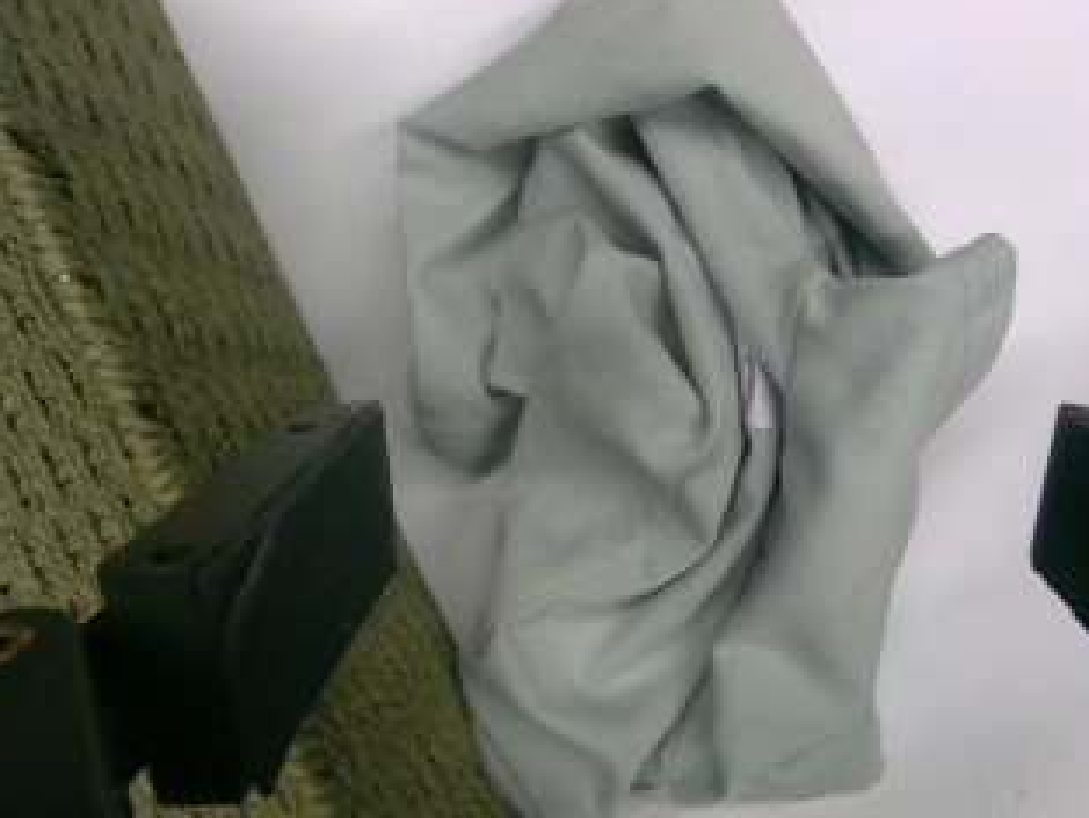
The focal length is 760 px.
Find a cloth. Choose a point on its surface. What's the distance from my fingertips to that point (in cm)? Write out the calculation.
Where the fingertips would meet: at (708, 451), depth ≈ 11.4 cm
Cloth: at (708, 339), depth ≈ 18.6 cm
Forward = object depth − fingertip depth = 18.6 − 11.4 = 7.2 cm
Right of the fingertips ≈ 0.6 cm
Down from the fingertips ≈ -2.3 cm
Total distance = √(forward² + right² + down²) = √(7.2² + 0.6² + (-2.3)²) = 7.6 cm
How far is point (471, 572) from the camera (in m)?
0.26
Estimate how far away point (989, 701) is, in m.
0.27
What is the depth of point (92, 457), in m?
0.25
